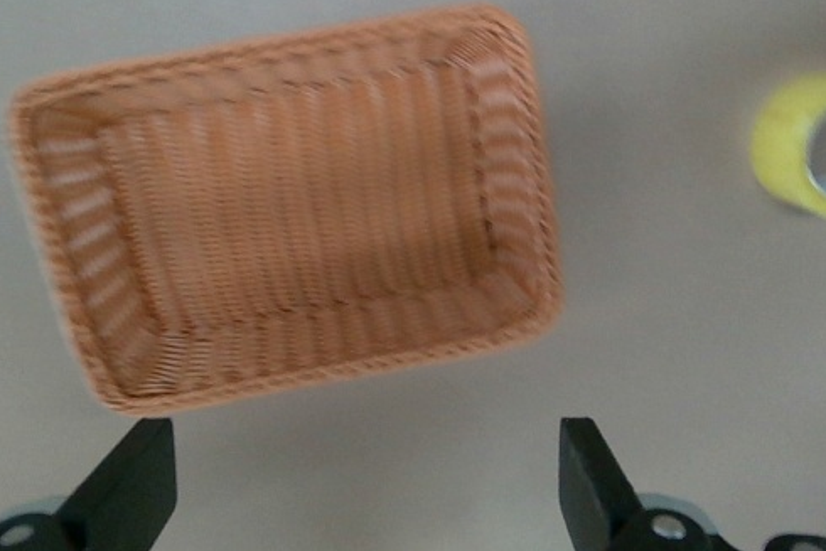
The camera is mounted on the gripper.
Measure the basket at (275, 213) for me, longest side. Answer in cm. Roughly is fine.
34cm

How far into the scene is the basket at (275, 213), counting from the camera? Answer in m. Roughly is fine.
0.50m

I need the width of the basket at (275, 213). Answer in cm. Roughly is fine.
24cm

